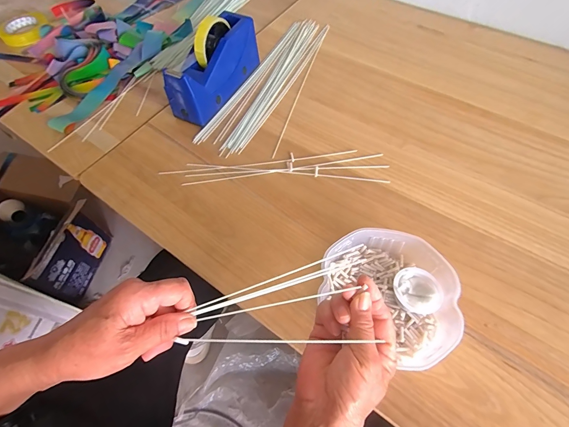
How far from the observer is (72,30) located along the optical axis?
27.37 inches

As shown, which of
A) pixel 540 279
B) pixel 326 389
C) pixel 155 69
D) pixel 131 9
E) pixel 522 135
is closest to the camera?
pixel 326 389

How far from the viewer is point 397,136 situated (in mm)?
528

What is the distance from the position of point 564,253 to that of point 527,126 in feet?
0.757

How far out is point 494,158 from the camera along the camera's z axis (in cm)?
49.5

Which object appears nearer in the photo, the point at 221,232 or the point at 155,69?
the point at 221,232

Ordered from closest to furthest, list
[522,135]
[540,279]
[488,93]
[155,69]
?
[540,279] < [522,135] < [488,93] < [155,69]

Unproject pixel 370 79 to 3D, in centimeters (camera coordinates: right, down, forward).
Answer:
(16.8, -26.3, 60.6)

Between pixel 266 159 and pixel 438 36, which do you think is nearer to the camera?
pixel 266 159

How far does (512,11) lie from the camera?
2.119 ft

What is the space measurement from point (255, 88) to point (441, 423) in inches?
22.85

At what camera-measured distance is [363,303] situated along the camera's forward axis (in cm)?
26.3

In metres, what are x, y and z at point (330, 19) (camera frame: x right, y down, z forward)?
(0.105, -0.446, 0.714)

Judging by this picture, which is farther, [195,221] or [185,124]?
[185,124]

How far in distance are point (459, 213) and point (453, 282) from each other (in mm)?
138

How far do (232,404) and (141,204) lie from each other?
1.938 ft

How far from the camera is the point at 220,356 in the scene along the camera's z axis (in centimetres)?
80.3

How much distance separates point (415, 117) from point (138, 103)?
519mm

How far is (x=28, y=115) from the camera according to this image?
597 mm

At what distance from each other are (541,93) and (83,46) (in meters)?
0.886

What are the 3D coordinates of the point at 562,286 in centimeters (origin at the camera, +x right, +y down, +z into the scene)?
(34.9, 9.1, 39.1)

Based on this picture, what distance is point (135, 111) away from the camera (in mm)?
584

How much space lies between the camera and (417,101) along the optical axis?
0.566 meters
